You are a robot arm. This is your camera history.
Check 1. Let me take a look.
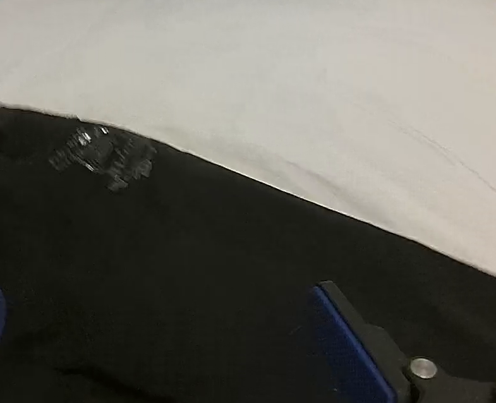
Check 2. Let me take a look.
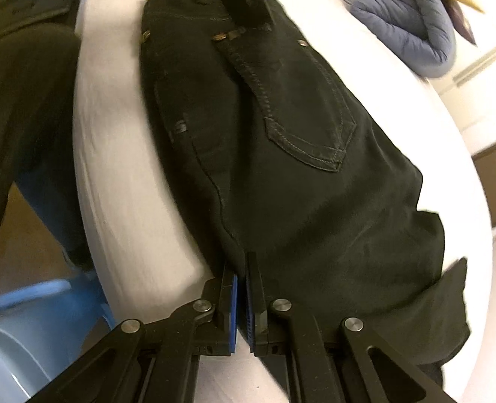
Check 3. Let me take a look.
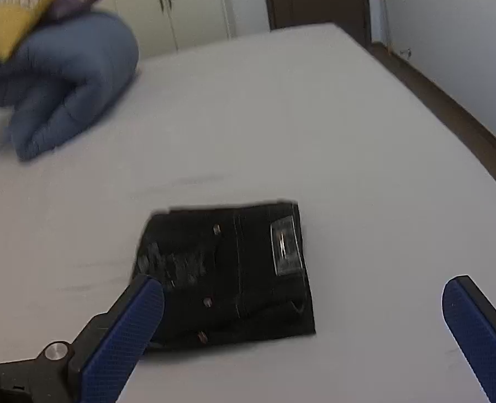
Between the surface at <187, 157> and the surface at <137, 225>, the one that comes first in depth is the surface at <137, 225>.
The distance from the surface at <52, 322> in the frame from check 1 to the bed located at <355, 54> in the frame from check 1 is 0.597 meters.
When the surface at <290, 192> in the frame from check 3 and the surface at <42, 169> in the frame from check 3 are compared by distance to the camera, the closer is the surface at <290, 192> in the frame from check 3.
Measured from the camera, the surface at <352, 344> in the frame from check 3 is 0.326 meters away.
